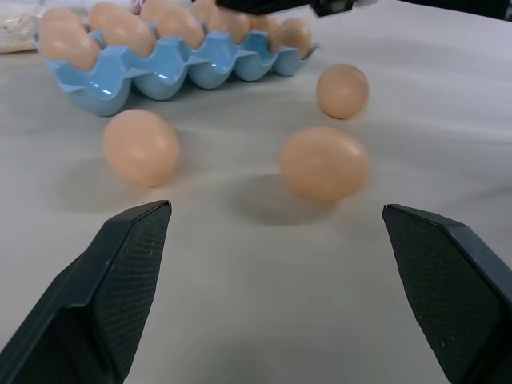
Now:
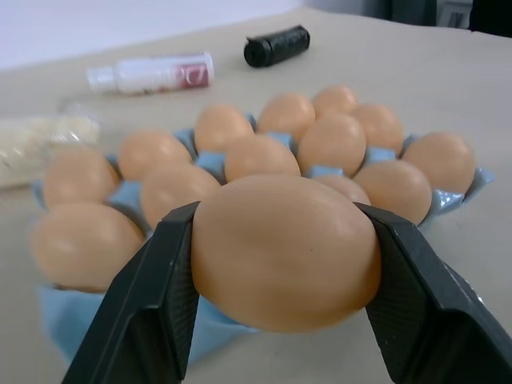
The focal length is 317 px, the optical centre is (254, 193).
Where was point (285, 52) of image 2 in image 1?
out of view
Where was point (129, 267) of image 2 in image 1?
on the gripper
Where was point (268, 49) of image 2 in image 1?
out of view
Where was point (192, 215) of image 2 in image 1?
on the gripper
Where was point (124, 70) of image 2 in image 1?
out of view
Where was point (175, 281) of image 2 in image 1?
on the gripper
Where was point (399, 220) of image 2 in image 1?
on the gripper
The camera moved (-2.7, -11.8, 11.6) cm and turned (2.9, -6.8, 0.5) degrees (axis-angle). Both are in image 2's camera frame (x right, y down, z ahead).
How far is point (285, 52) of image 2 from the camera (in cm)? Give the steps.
Match in image 1: out of view, so can't triangulate
Depth ≈ 49.5 cm
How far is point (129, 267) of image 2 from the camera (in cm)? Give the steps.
Match in image 1: it moves with the camera, so can't triangulate
Depth ≈ 6.7 cm
